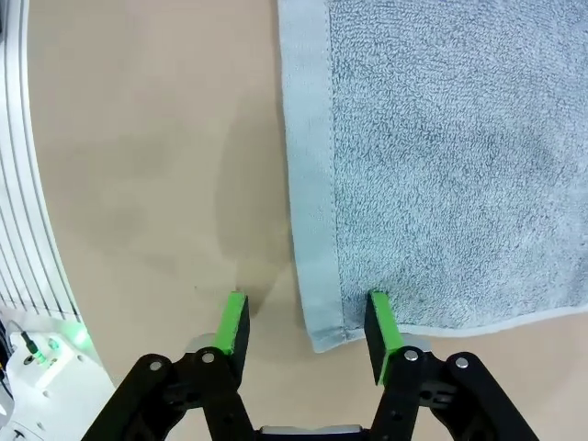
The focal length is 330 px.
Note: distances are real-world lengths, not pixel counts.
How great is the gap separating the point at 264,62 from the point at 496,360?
0.202m

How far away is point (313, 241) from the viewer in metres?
0.141

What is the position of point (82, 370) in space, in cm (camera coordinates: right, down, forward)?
(-28.3, 18.9, 35.0)

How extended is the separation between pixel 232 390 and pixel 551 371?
0.224m

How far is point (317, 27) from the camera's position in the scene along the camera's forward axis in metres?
0.107

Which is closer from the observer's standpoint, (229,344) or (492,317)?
(229,344)

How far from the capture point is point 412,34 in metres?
0.104

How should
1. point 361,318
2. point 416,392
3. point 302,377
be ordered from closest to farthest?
1. point 416,392
2. point 361,318
3. point 302,377

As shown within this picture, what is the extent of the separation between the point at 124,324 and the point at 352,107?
0.546 ft

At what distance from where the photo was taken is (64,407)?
300 mm

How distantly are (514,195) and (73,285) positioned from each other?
236 millimetres

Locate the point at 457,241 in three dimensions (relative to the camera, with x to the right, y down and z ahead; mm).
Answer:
(72, 6, 136)

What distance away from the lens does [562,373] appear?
0.172 m

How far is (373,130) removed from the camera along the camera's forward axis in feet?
0.398

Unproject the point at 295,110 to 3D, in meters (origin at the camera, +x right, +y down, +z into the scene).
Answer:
(0.000, -0.044, 0.120)

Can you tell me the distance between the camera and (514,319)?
0.152 m

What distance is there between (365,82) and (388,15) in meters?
0.028

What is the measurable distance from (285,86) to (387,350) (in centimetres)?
10.1

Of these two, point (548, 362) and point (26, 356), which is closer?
point (548, 362)

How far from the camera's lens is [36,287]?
0.350 meters

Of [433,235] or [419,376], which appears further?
[433,235]

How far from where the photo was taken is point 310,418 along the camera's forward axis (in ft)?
0.630

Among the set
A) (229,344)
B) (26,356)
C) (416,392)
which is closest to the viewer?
(416,392)
